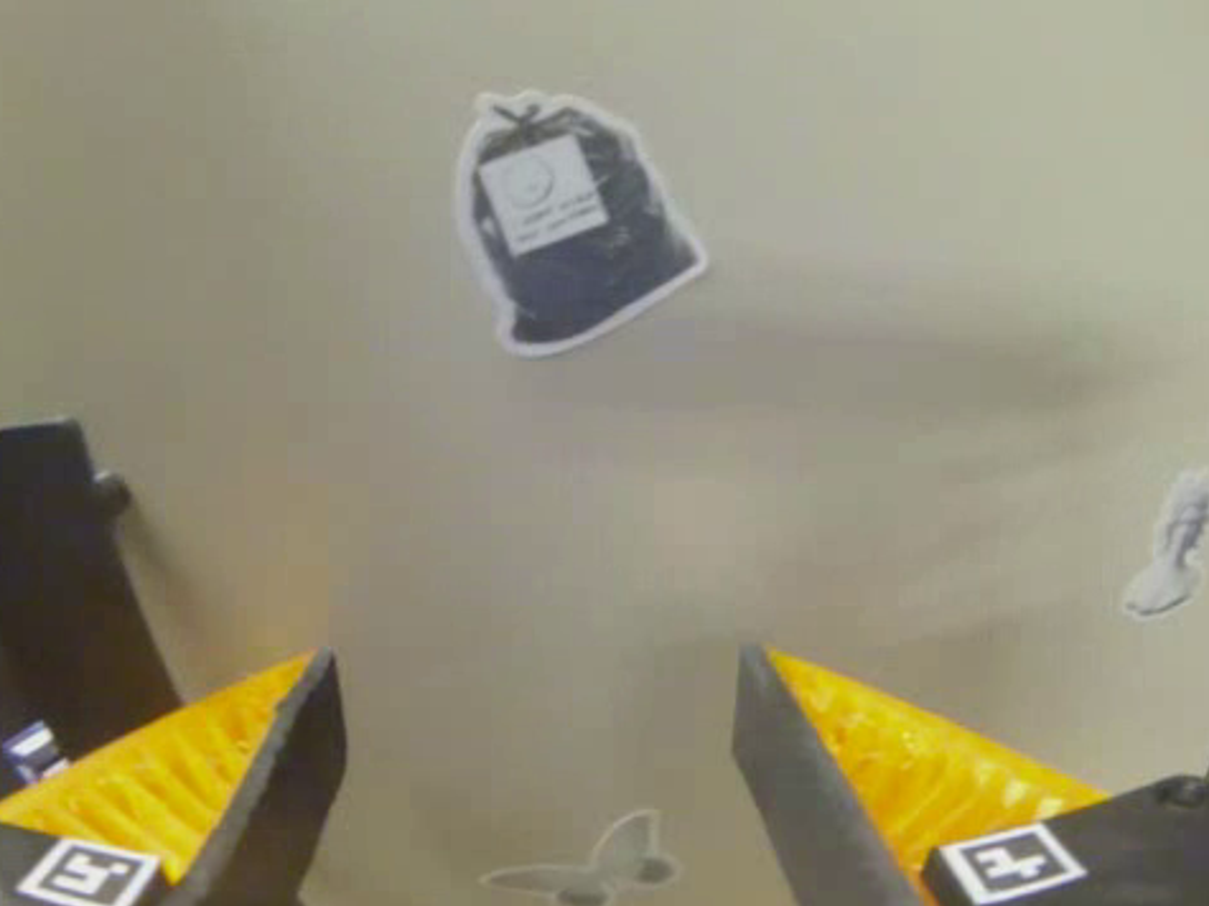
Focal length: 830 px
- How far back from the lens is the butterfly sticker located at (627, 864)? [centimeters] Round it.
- 15 cm
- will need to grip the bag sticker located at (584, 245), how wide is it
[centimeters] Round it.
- 4 cm
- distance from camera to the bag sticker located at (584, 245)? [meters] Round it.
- 0.15 m
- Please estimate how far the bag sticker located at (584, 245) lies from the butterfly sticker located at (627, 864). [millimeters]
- 155 mm
